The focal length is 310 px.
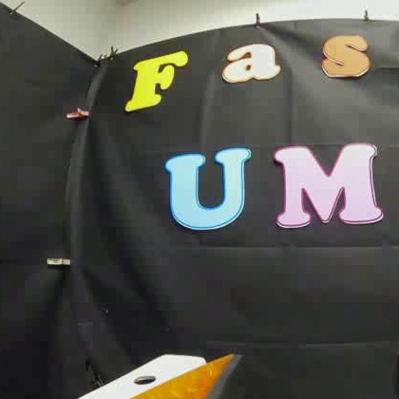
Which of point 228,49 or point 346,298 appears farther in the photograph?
point 228,49

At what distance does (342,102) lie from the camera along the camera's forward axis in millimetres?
1078

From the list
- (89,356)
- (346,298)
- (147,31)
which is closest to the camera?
(346,298)

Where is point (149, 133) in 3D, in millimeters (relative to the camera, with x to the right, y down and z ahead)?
(-232, -320, 1322)

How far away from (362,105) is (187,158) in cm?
71.4

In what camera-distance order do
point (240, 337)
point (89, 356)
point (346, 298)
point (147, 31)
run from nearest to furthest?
point (346, 298), point (240, 337), point (89, 356), point (147, 31)

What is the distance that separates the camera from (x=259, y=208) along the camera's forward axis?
102.8cm

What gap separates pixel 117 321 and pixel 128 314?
3.06 inches

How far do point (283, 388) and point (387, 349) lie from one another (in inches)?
15.84

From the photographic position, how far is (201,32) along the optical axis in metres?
1.52

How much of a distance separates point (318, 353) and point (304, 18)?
5.802ft

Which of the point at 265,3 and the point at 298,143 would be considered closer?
the point at 298,143

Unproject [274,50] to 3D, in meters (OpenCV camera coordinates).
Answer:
(0.275, -0.807, 1.294)

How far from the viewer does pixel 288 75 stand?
3.961 ft

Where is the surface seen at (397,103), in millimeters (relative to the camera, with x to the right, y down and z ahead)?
(729, -469, 995)

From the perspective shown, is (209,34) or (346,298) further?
(209,34)

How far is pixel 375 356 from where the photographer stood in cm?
77.0

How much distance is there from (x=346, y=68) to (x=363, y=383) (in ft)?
4.76

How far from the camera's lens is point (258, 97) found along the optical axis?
1210 mm

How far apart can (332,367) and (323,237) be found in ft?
1.67

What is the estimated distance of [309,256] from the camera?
922mm

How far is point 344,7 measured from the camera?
1.30 metres

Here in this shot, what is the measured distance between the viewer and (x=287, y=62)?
1242mm
